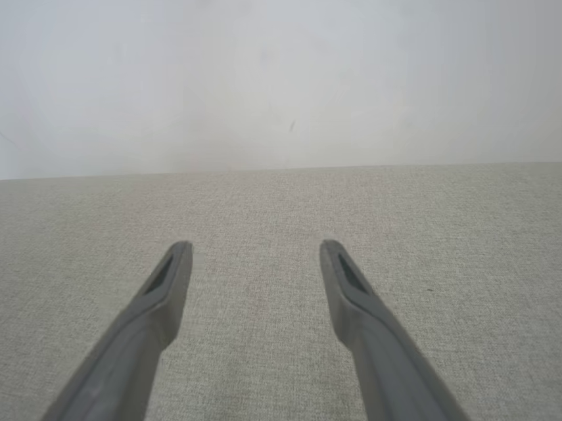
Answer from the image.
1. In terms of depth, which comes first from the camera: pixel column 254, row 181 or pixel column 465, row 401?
Pixel column 465, row 401.
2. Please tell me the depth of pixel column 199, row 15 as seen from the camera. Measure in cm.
Approximately 44.0 cm.
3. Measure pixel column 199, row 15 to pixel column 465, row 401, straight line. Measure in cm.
Approximately 50.2 cm.
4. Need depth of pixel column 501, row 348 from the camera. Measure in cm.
Approximately 16.0 cm.
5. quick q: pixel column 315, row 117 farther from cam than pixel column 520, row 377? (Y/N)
Y.
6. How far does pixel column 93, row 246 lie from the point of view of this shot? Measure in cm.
Approximately 25.6 cm.
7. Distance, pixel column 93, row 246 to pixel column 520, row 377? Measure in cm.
Approximately 28.8 cm.
